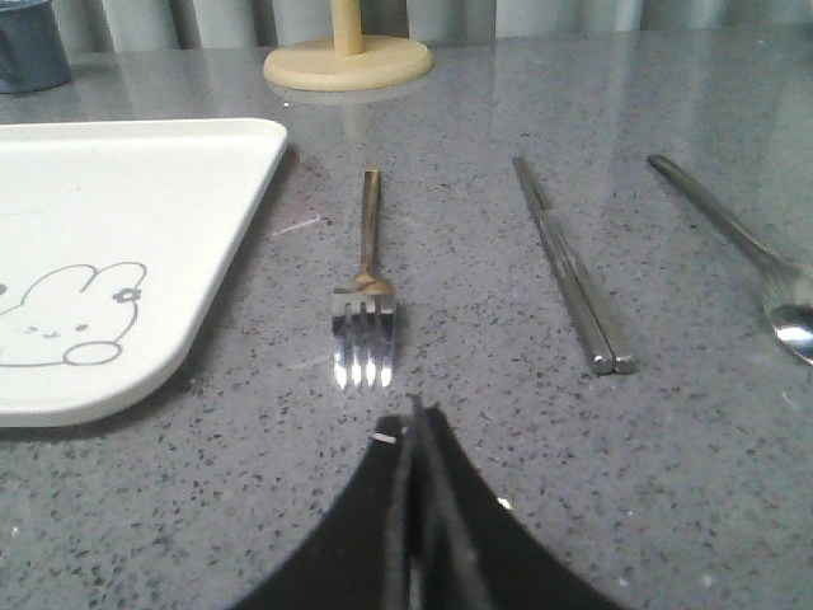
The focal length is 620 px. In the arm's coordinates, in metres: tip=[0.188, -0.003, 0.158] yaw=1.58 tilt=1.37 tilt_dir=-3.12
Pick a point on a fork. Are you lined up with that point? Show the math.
Fork: pixel (366, 272)
Going straight down, the gripper lands: below the picture
Offset right in the picture ≈ -0.023 m
Offset up in the picture ≈ 0.145 m
Picture right, in the arm's axes = (cos(yaw), sin(yaw)) = (cos(1.58), sin(1.58)) = (-0.009, 1.000)
Picture up, in the arm's axes = (-sin(yaw), cos(yaw)) = (-1.000, -0.009)
Move = offset right × picture right + offset up × picture up = -0.023 × (-0.009, 1.000) + 0.145 × (-1.000, -0.009) = (-0.145, -0.024) m
Goal = tip + move = (0.188, -0.003) + (-0.145, -0.024) = (0.043, -0.027) m
Length of the move = √((-0.145)² + (-0.024)²) = 0.147 m
Lined up (within 0.02 m)? 0.147 ≥ 0.02, so no
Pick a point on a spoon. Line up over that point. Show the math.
Spoon: pixel (743, 248)
Going straight down, the gripper lands: below the picture
Offset right in the picture ≈ 0.140 m
Offset up in the picture ≈ 0.160 m
Picture right, in the arm's axes = (cos(yaw), sin(yaw)) = (cos(1.58), sin(1.58)) = (-0.009, 1.000)
Picture up, in the arm's axes = (-sin(yaw), cos(yaw)) = (-1.000, -0.009)
Move = offset right × picture right + offset up × picture up = 0.140 × (-0.009, 1.000) + 0.160 × (-1.000, -0.009) = (-0.161, 0.139) m
Goal = tip + move = (0.188, -0.003) + (-0.161, 0.139) = (0.027, 0.136) m
Length of the move = √((-0.161)² + 0.139²) = 0.213 m
Already lined up (within 0.02 m)? 0.213 ≥ 0.02, so no
